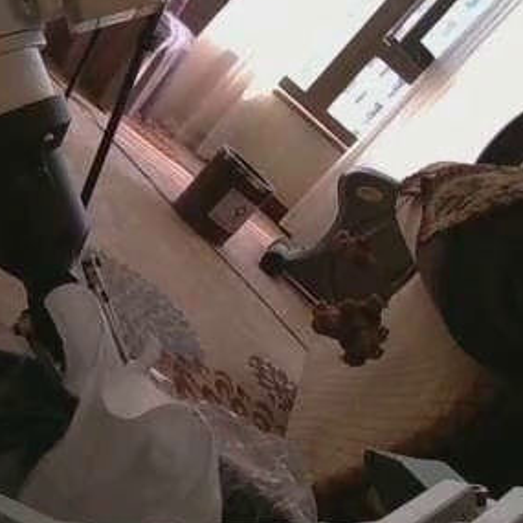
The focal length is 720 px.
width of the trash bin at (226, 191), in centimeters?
27 cm.
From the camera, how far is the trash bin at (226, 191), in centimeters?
231 cm.
